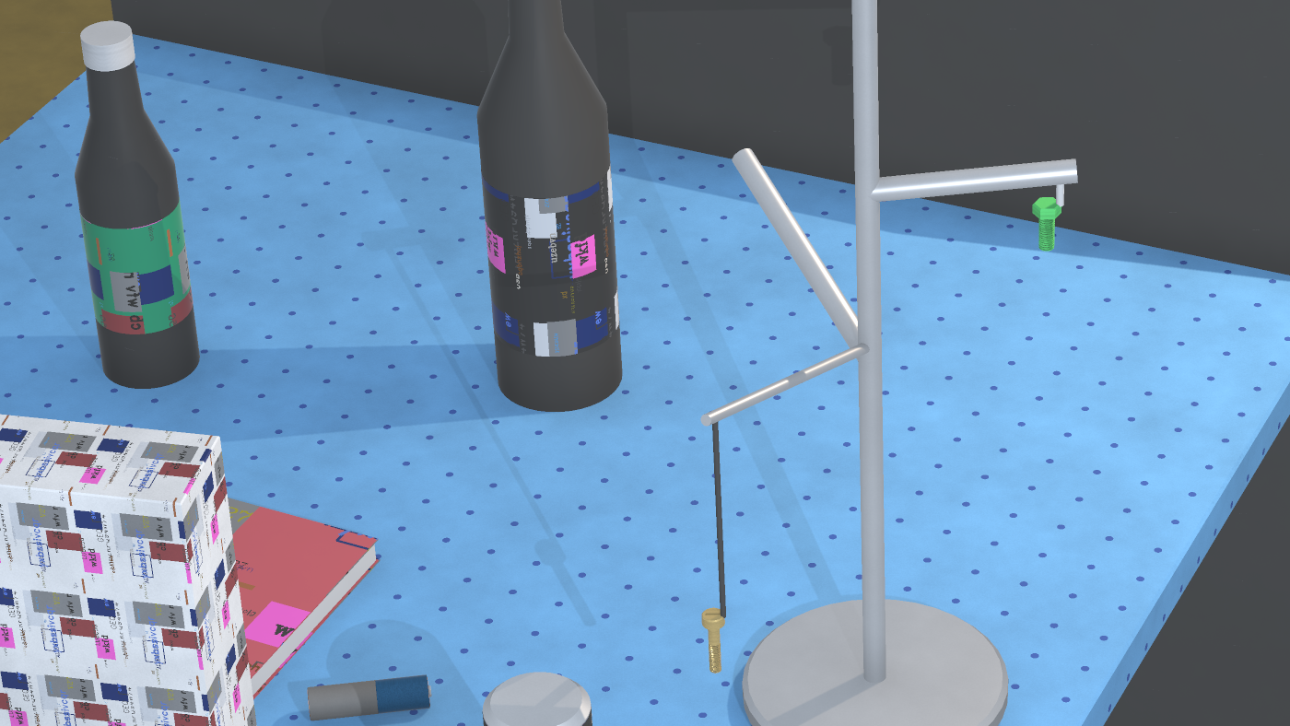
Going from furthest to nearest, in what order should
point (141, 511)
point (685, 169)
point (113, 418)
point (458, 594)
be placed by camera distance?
point (685, 169) > point (113, 418) > point (458, 594) > point (141, 511)

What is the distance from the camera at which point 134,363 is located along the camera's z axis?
239.3cm

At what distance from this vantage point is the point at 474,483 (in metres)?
2.304

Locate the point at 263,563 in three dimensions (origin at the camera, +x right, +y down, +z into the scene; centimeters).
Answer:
(-21.6, 11.3, 222.2)

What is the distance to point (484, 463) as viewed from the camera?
2320mm

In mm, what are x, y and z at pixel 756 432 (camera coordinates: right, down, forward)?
(66, 41, 2335)

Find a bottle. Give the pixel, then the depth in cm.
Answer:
(132, 224), 233.7 cm

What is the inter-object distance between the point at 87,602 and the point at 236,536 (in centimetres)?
38.5

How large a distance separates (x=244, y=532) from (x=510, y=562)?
0.154 m

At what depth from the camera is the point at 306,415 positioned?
2371 millimetres

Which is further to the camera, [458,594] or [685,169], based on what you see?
[685,169]

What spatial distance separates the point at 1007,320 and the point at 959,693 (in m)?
0.386

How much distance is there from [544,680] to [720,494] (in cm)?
13.3

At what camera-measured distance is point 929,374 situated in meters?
2.378

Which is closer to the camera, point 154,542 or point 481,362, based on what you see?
point 154,542

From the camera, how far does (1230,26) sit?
237.5 centimetres

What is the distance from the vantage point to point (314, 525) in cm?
225.0

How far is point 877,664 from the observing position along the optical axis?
2103mm
